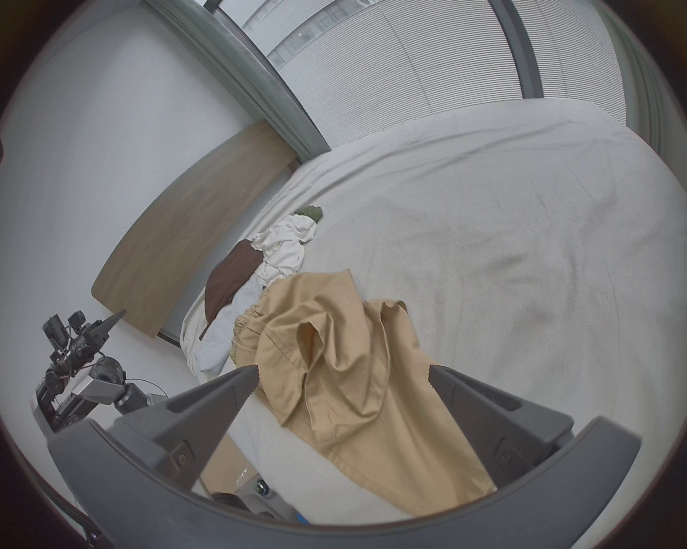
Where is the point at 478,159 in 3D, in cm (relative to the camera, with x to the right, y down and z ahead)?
(32.3, -27.4, 33.4)

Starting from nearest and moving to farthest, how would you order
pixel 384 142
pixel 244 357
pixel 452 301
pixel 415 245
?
pixel 452 301 < pixel 244 357 < pixel 415 245 < pixel 384 142

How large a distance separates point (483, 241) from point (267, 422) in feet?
1.452

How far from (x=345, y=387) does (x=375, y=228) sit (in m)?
0.309

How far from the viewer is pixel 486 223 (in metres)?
0.244

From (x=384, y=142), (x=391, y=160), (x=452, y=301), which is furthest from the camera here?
(x=384, y=142)

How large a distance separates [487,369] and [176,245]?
114.0cm

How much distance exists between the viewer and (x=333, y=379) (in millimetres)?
192

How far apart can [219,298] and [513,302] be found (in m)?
0.668

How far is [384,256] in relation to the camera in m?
0.327

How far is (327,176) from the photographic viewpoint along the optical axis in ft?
2.531

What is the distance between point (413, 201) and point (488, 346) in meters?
0.316

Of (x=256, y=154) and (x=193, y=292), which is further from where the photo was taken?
(x=256, y=154)

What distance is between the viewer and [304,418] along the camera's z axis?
0.722ft

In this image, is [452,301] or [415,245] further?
[415,245]

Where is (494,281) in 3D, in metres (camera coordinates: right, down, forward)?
(0.192, 0.008, 0.195)

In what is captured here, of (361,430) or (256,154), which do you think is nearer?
(361,430)

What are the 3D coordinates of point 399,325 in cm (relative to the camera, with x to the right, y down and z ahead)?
(7.0, 6.2, 21.8)

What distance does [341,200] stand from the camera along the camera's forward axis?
1.794ft

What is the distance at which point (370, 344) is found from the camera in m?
0.203

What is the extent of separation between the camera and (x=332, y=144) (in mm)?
1193

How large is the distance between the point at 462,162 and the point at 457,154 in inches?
2.01

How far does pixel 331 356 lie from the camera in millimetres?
193
